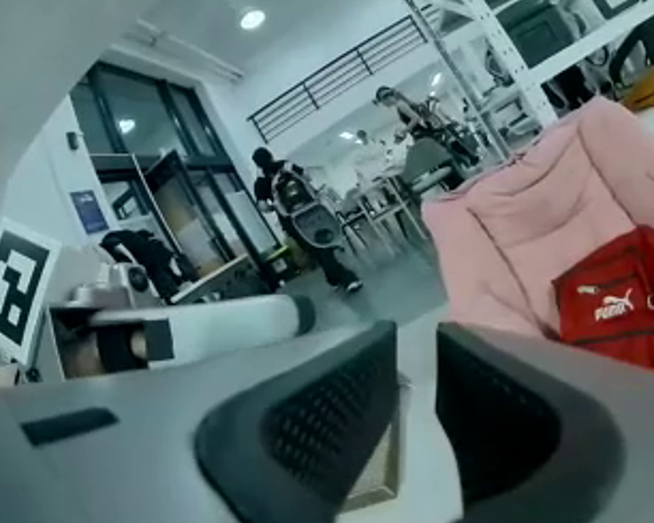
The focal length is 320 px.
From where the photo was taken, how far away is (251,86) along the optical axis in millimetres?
6018

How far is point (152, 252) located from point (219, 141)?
3.738 metres

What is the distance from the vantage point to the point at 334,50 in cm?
531.7

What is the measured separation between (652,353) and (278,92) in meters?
6.724

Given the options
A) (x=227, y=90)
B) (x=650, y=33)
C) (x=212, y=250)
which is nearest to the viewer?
(x=650, y=33)

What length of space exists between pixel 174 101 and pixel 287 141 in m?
2.224

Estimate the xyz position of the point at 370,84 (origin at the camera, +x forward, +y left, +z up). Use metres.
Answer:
(5.406, -0.712, 3.295)

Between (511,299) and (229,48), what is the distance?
675.5cm

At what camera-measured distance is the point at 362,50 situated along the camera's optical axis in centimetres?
521.6

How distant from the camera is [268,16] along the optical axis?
489.5 centimetres

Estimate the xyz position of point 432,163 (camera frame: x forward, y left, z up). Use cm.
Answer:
(242.4, -84.3, 78.0)

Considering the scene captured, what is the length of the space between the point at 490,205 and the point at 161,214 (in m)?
4.100

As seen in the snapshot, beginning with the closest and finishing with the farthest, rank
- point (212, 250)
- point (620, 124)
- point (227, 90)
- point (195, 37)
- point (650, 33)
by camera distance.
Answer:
1. point (620, 124)
2. point (650, 33)
3. point (212, 250)
4. point (195, 37)
5. point (227, 90)

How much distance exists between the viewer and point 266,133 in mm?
6284

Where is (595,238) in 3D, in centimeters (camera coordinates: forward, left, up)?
(60.9, -63.1, 2.0)

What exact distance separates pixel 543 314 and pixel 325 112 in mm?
5985

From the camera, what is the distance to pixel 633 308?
1.384ft

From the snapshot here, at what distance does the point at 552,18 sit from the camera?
2.092 ft

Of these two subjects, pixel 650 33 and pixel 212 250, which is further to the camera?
pixel 212 250

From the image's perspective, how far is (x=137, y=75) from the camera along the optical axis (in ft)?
14.926

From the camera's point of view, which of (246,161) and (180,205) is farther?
(246,161)

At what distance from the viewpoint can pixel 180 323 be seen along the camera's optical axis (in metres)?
0.156

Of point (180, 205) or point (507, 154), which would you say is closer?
point (507, 154)
